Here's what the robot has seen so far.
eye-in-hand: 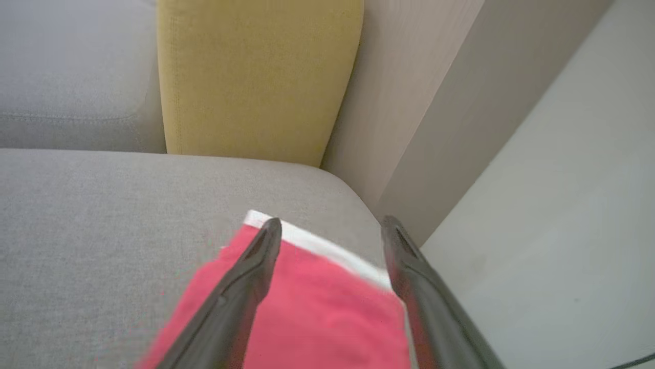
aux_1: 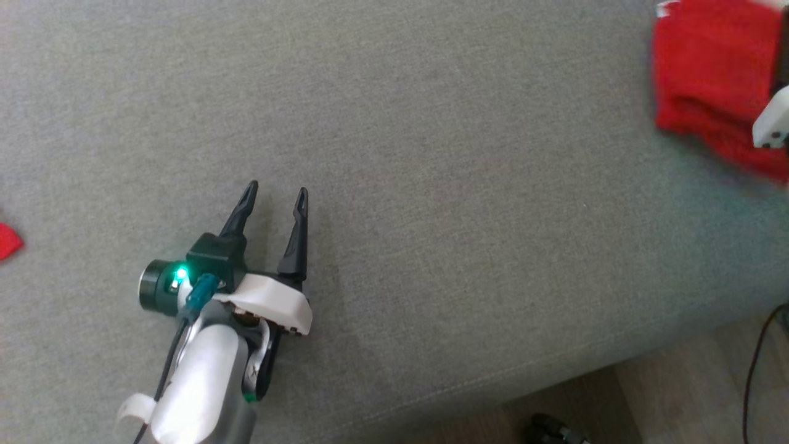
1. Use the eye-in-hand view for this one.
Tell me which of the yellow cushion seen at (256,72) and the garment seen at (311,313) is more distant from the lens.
The yellow cushion.
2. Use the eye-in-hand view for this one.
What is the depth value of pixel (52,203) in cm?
Around 21.7 centimeters.
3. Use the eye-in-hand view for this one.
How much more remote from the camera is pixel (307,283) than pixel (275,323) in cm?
Around 3.8 centimeters.
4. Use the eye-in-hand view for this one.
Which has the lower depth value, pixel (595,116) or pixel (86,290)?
Pixel (86,290).
